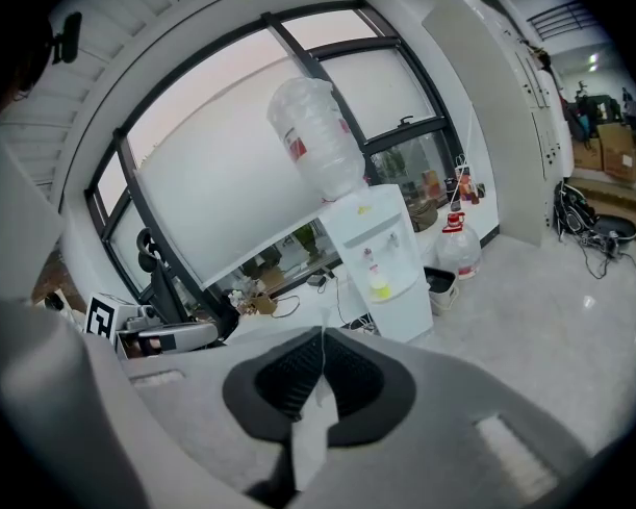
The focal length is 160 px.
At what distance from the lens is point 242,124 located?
0.874m

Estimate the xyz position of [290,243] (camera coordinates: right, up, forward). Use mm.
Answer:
(-227, 96, 1310)

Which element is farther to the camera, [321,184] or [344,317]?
[344,317]

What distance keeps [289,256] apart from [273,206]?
0.453m

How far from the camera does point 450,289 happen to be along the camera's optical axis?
70.3 centimetres

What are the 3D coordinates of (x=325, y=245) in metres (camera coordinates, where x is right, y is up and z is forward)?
(0.065, 0.083, 1.387)

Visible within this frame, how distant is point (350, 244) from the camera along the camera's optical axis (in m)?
0.555

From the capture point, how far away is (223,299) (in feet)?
4.165

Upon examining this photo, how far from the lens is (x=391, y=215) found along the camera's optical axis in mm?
521

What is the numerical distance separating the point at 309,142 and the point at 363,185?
24.4cm

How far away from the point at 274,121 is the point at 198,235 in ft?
3.595

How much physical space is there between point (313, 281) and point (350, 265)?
1.809ft

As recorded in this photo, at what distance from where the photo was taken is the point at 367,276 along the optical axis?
0.626 m

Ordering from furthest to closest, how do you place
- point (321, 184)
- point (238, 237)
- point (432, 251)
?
point (238, 237)
point (432, 251)
point (321, 184)

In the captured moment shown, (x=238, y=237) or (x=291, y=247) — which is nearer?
(x=238, y=237)

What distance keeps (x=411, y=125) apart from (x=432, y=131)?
0.858 feet

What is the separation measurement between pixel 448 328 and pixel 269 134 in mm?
1696

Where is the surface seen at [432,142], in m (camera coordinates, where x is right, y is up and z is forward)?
(1.071, 1.052, 1.083)

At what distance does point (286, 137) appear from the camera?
49.6 cm

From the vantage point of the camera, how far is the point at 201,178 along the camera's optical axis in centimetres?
97.2

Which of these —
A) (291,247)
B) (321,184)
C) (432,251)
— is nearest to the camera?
(321,184)

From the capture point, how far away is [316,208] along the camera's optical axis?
45.04 inches

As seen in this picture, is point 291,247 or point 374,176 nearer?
point 374,176
